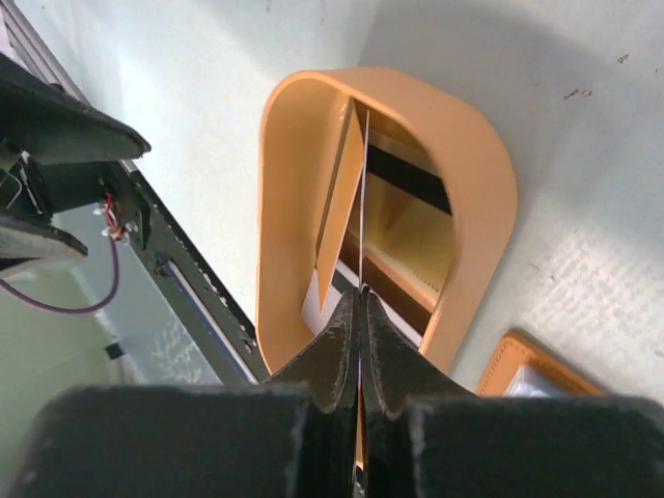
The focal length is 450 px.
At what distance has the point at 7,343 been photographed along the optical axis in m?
1.472

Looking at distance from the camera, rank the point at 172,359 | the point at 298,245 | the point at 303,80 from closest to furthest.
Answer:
the point at 303,80 → the point at 298,245 → the point at 172,359

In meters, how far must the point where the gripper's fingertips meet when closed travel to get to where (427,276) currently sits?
0.052

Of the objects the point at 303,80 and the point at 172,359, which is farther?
the point at 172,359

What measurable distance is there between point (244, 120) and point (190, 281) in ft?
0.719

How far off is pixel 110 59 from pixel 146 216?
0.147m

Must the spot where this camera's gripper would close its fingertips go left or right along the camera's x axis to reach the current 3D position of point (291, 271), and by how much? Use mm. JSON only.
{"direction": "left", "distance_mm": 31}

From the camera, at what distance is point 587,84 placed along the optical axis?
4.97 inches

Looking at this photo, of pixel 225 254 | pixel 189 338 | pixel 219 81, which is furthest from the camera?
pixel 189 338

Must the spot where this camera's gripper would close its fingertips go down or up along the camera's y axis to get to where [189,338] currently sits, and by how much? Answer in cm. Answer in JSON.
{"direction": "down", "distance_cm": 8.3}

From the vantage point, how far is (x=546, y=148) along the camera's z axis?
142mm

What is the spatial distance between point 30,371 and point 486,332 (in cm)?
174.8

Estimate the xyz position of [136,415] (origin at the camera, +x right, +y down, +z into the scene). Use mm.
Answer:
(-14, 12, 33)

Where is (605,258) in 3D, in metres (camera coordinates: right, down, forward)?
(0.089, 0.003, 0.139)

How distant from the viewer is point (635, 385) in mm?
146

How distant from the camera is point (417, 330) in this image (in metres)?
0.203

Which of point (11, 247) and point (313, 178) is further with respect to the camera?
point (313, 178)

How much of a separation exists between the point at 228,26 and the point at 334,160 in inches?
4.35

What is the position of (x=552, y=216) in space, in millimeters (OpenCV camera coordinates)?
(76, -11, 148)

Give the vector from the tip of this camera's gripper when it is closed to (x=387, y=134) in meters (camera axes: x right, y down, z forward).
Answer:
(0.013, -0.064, 0.031)

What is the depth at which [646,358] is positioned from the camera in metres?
0.140

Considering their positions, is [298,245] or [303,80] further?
[298,245]

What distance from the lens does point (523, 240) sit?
0.525 feet

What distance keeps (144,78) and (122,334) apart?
0.560 metres

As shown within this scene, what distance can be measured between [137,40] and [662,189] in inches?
14.24

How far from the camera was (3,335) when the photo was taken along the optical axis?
4.794 feet

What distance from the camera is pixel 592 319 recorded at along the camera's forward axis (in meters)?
0.150
